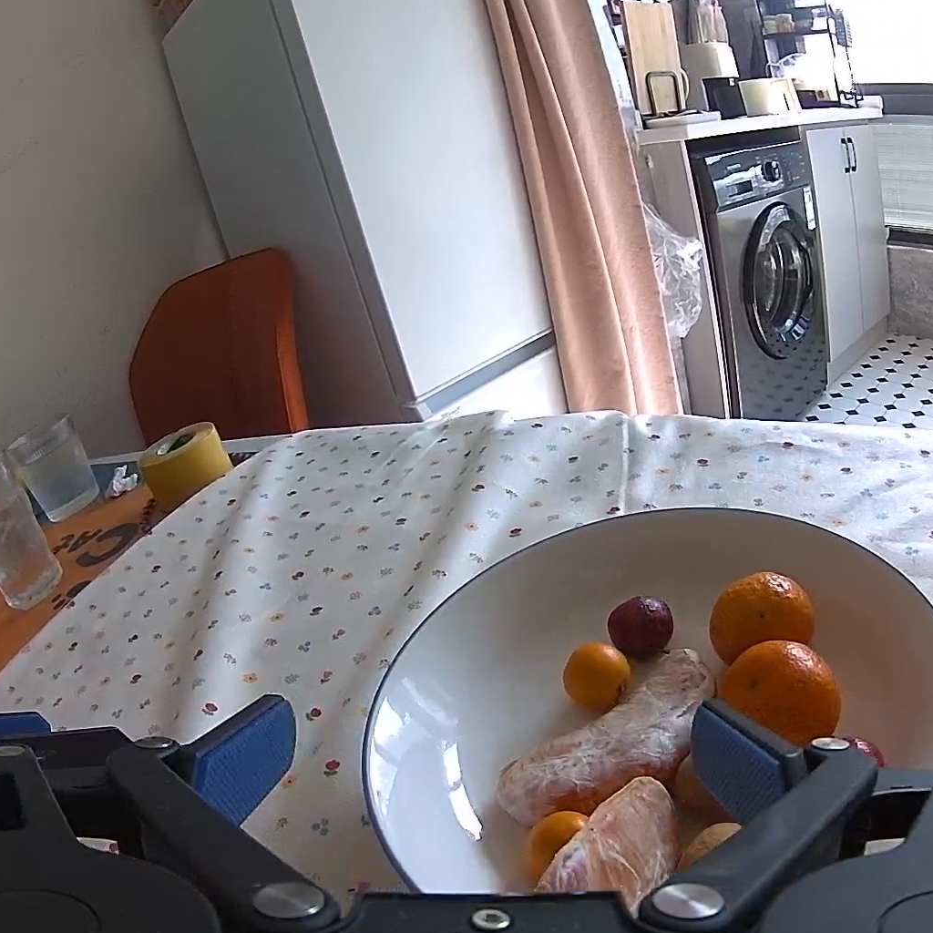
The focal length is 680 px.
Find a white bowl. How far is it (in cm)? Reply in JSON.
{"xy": [472, 694], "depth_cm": 26.6}
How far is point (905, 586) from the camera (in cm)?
21.7
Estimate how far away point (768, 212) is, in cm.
154.3
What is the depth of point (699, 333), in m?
1.514
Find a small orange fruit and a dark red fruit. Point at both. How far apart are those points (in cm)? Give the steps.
Small orange fruit: at (761, 608), depth ≈ 22.9 cm
Dark red fruit: at (640, 629), depth ≈ 26.3 cm
Offset in the image plane ≈ 3.9 cm
Depth offset = 26.3 − 22.9 = 3.4 cm
Straight-line distance = √(offset in the image plane² + depth offset²) = √(3.9² + 3.4²) = 5.2 cm
